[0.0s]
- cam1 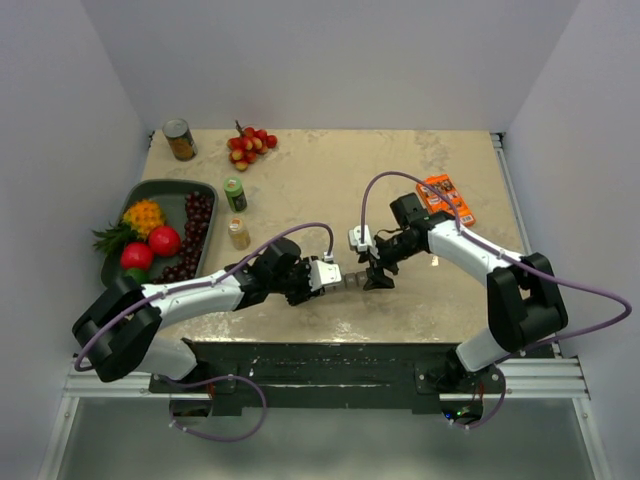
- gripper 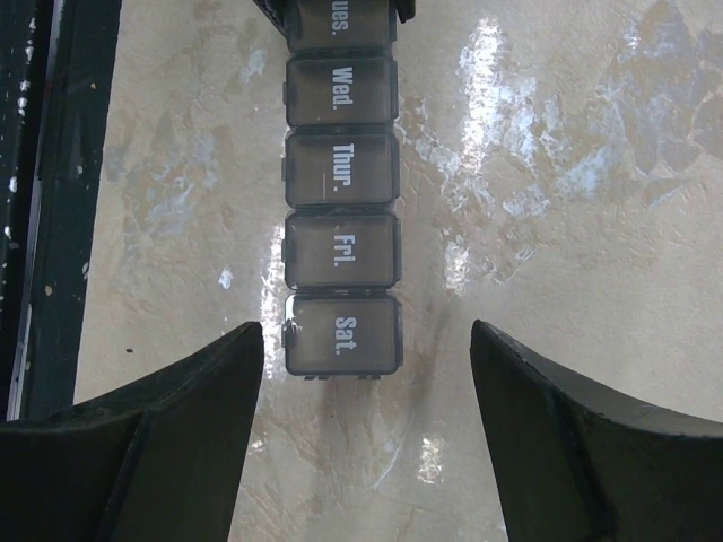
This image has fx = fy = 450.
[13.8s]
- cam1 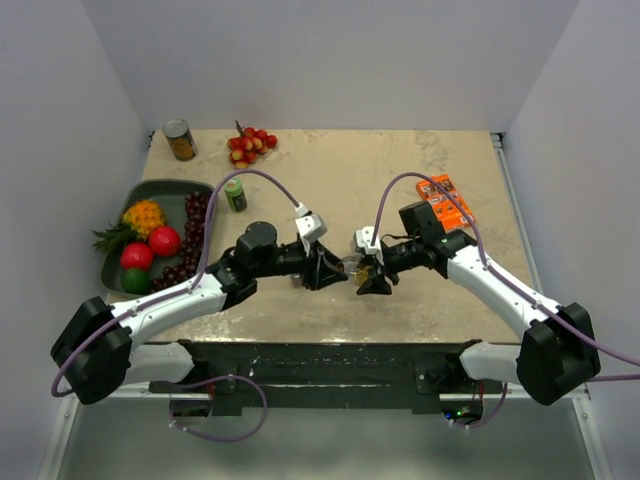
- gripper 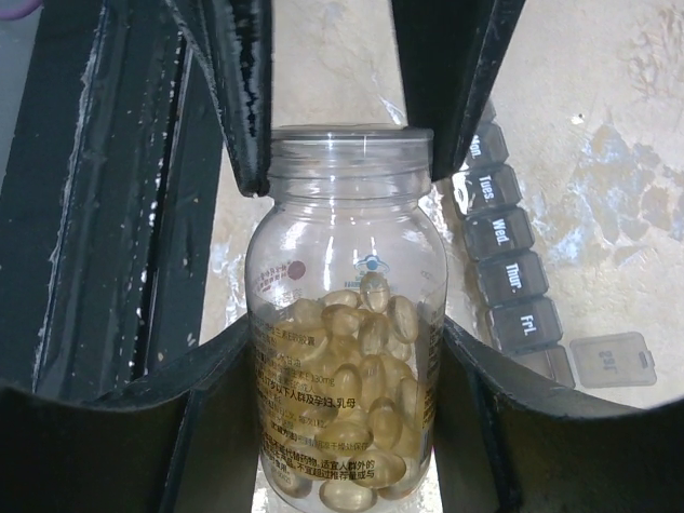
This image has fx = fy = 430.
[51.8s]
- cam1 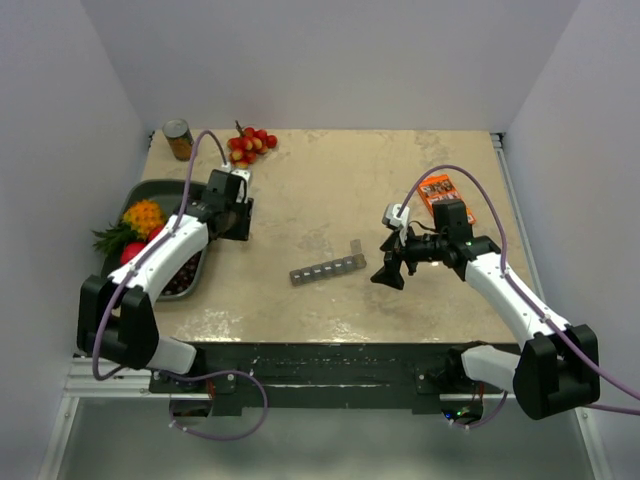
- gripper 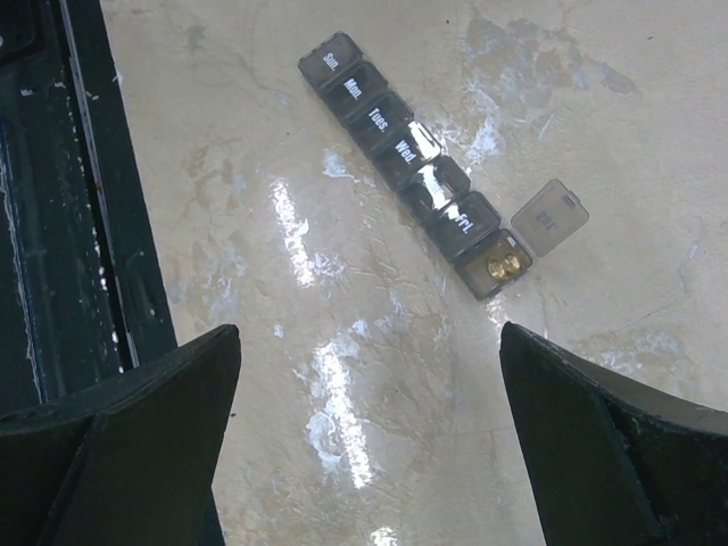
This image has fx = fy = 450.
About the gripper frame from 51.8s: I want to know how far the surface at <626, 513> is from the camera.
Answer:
About 7.6 centimeters.
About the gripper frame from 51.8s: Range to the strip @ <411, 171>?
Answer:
27.0 centimeters from the camera.
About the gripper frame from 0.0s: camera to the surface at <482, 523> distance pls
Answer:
Roughly 21.3 centimeters from the viewpoint.
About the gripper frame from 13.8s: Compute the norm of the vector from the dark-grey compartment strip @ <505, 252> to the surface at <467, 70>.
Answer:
Roughly 18.5 centimeters.
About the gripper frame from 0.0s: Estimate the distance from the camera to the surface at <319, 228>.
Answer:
Depth: 15.1 centimeters.
